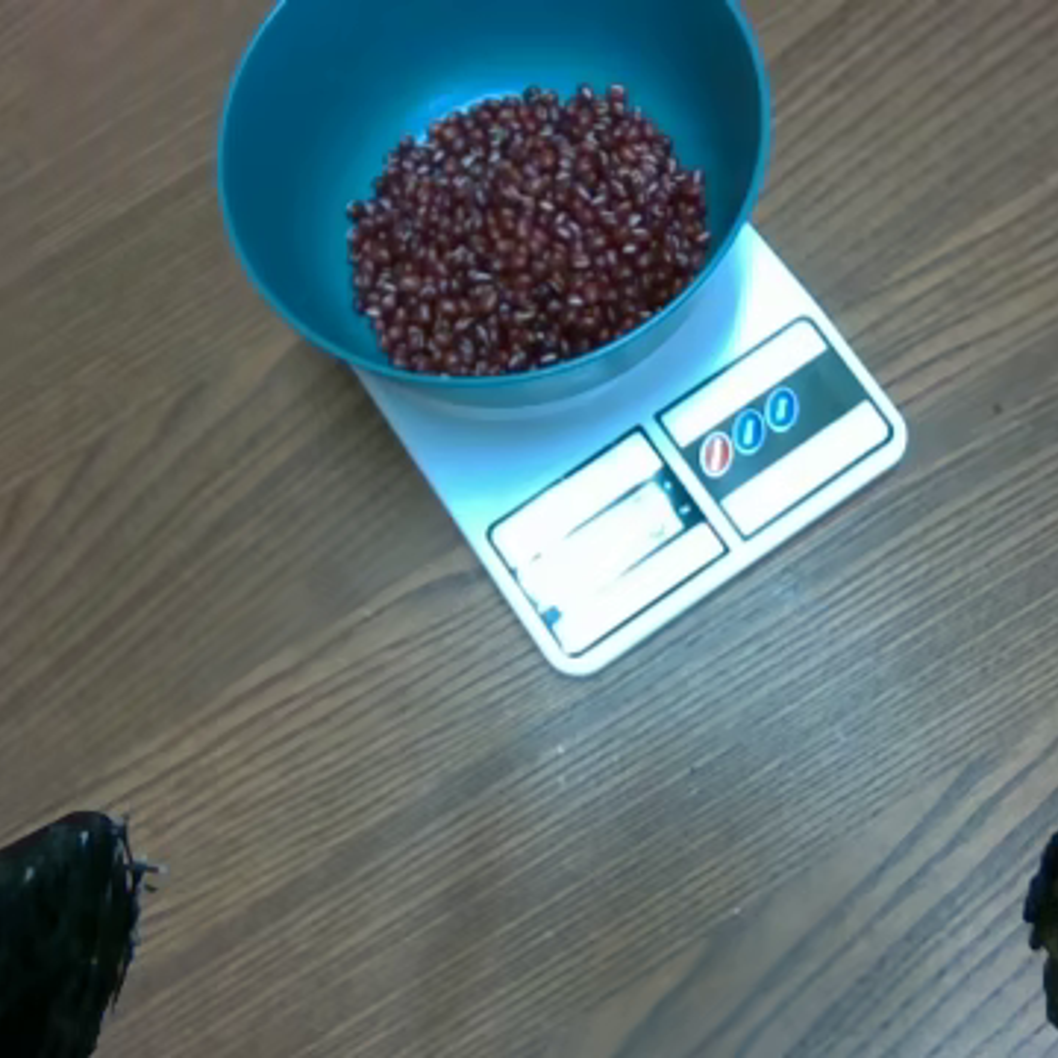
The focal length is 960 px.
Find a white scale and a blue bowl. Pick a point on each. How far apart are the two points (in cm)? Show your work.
White scale: at (624, 489), depth ≈ 34.2 cm
Blue bowl: at (362, 69), depth ≈ 33.4 cm
Difference in the image plane ≈ 17.4 cm
Depth difference = 34.2 − 33.4 = 0.8 cm
Total distance = √(difference in the image plane² + depth difference²) = √(17.4² + 0.8²) = 17.4 cm
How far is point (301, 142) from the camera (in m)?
0.323
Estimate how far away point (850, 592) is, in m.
0.344
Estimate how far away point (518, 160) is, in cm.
34.3
